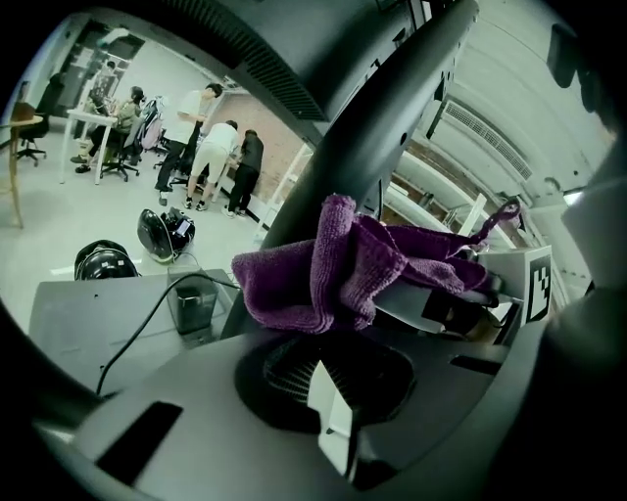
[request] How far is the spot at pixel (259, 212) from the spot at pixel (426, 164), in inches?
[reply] Looks like 101.0 in.
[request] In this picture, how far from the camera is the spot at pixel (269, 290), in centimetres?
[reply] It's about 9.1 cm away.
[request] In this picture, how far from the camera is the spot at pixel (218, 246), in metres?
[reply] Maybe 1.375 m.
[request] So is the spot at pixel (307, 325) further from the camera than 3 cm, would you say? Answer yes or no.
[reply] yes
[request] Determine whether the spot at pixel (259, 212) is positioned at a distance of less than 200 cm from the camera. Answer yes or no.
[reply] no
